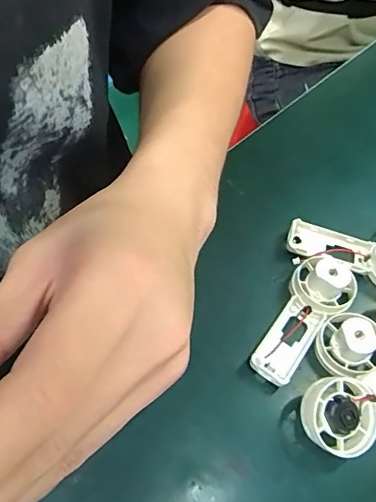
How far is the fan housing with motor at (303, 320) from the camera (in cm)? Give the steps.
Opposite edges: (338, 259), (273, 385)
Real span ~ 8.6 cm
Apparent span = sqrt((338 - 273)**2 + (385 - 259)**2) = 142 px
Focal length ~ 450 px
Distance = focal length * real span / apparent span = 450 * 8.6 / 142 = 27.3 cm
